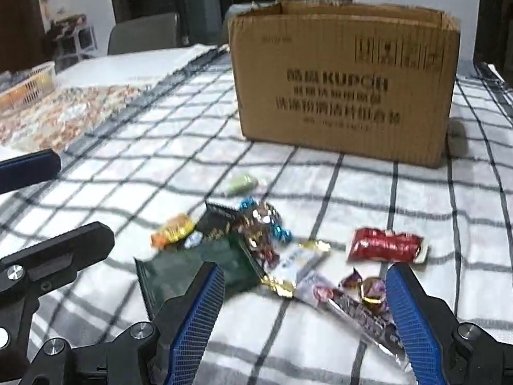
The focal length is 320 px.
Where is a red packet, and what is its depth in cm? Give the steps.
Location: (387, 243)
Endpoints: (387, 263), (388, 230)
Span in the image = sqrt((388 - 387)^2 + (263 - 230)^2) = 33 px
Actual span: about 2.5 cm
Depth = focal length * actual span / span in the image = 320 * 2.5 / 33 = 24.2 cm
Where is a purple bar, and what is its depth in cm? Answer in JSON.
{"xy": [363, 314], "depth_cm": 19.0}
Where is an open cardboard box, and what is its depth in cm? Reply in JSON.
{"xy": [345, 81], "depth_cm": 30.2}
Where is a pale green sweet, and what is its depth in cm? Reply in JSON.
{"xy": [243, 183], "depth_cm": 31.2}
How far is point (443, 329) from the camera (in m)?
0.075
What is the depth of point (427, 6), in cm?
123.3
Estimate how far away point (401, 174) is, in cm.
32.7
